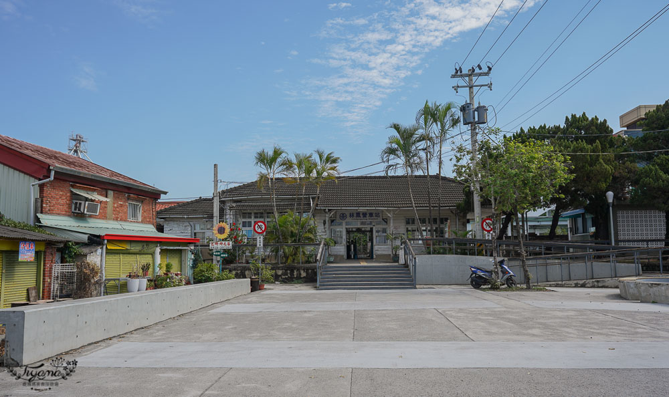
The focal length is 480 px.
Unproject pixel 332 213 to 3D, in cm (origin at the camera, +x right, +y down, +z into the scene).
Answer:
(-10, 87, 2755)

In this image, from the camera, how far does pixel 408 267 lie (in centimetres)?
2155

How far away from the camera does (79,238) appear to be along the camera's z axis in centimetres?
1493

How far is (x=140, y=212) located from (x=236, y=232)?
5.92 m

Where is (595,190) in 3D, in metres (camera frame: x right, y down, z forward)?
(12.70, -0.41, 23.23)

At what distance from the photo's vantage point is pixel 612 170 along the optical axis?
23656 mm

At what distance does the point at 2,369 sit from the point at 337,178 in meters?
26.4

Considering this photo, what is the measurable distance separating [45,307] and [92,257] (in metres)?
9.05

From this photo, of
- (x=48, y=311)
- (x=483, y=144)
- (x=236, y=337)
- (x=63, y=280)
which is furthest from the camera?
(x=483, y=144)

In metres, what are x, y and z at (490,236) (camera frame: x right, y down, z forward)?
(8.10, 2.00, 24.80)

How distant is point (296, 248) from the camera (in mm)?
23531

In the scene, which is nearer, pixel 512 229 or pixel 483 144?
pixel 483 144

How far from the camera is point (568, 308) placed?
11.7 meters

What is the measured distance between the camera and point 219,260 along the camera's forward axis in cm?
2116

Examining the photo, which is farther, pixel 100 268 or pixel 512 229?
pixel 512 229

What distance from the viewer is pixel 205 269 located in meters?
19.6

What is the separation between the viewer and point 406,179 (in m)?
31.4

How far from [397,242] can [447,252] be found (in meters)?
5.23

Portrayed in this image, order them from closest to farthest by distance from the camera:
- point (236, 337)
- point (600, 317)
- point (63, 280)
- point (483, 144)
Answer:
point (236, 337) < point (600, 317) < point (63, 280) < point (483, 144)

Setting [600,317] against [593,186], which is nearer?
[600,317]

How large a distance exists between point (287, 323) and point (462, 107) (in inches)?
616

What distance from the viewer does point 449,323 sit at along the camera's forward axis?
9.67 metres

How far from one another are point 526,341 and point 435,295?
829 cm
